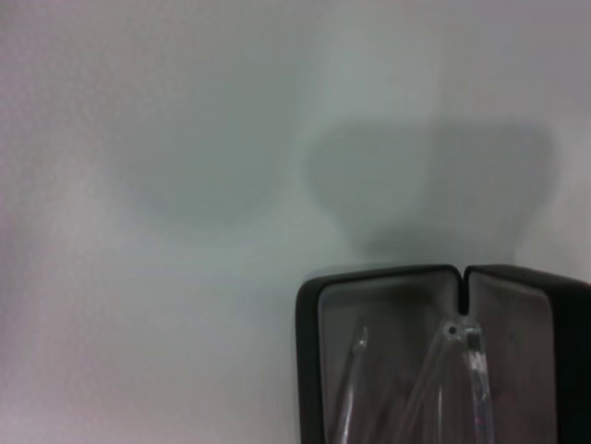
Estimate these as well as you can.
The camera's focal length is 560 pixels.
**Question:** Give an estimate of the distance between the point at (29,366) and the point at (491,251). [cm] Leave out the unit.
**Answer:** 18.7

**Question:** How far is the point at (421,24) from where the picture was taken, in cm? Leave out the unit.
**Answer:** 23.4

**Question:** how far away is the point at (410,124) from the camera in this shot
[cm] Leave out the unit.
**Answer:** 23.3

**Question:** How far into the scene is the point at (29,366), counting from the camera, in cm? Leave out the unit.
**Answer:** 19.6

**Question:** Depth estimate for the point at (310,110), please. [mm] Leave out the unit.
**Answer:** 221

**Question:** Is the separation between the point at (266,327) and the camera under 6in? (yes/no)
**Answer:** No.

